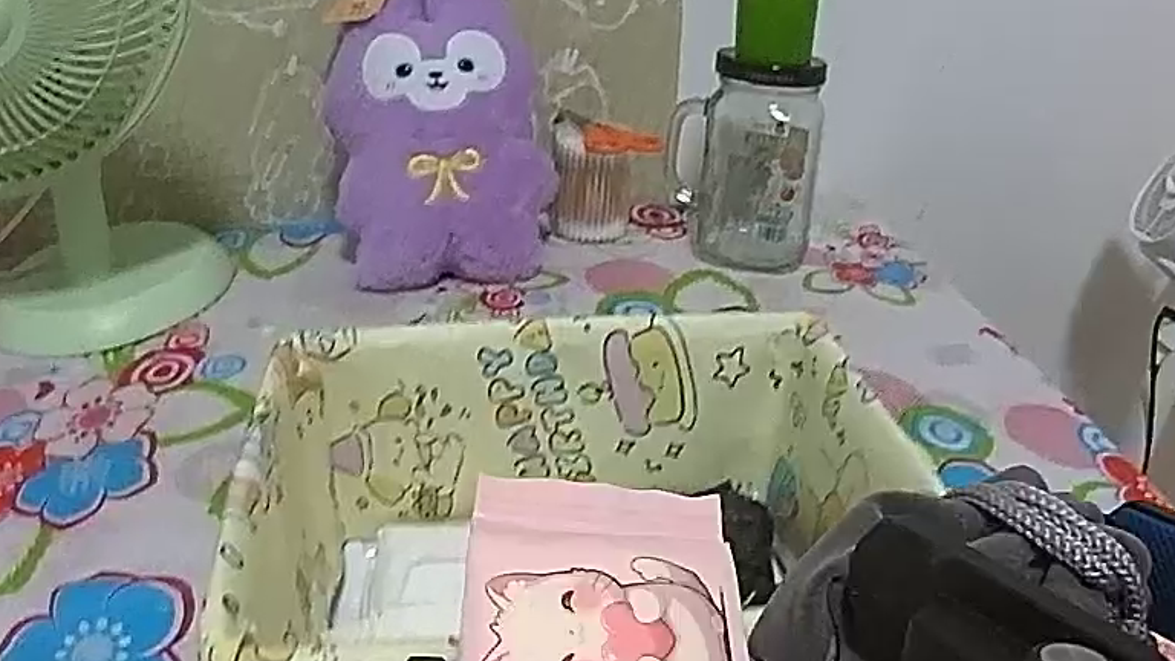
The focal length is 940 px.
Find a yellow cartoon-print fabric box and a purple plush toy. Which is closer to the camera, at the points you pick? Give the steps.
Yellow cartoon-print fabric box: at (372, 427), depth: about 32.5 cm
Purple plush toy: at (432, 89), depth: about 54.4 cm
Comparison: 32.5 < 54.4
Answer: yellow cartoon-print fabric box
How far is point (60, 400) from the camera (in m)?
0.454
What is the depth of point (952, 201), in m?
0.772
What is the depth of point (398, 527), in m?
0.332
